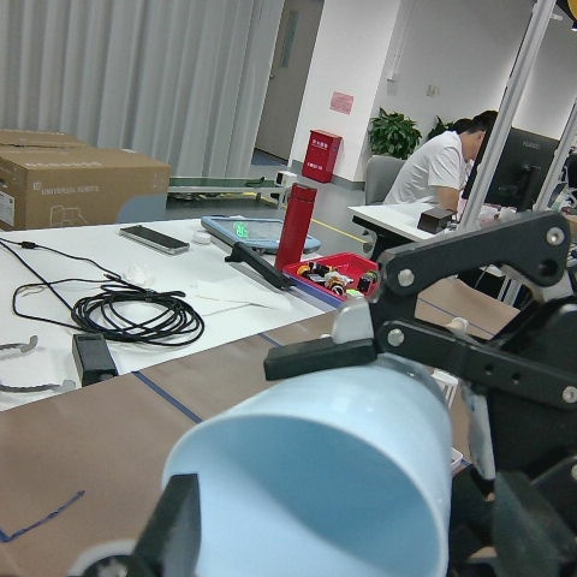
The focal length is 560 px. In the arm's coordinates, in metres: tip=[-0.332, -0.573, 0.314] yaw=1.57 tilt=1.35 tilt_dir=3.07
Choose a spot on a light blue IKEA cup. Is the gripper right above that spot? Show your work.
Light blue IKEA cup: pixel (325, 477)
Spot straight below the gripper: (354, 490)
Gap right in the image: about -0.010 m
Gap up in the image: about -0.005 m, after correcting for the viewing angle (in raw pixels, the point is above the landing spot)
Image right, in the arm's axes = (cos(yaw), sin(yaw)) = (cos(1.57), sin(1.57)) = (0.001, 1.000)
Image up, in the arm's axes = (-sin(yaw), cos(yaw)) = (-1.000, 0.001)
Move = gap right * image right + gap up * image up = -0.010 * (0.001, 1.000) + (-0.005) * (-1.000, 0.001) = (0.005, -0.010) m
Goal = tip + move = (-0.332, -0.573) + (0.005, -0.010) = (-0.327, -0.583) m
Length of the move = sqrt(0.005^2 + (-0.010)^2) = 0.011 m
Lined up (within 0.02 m)? 0.011 < 0.02, so yes
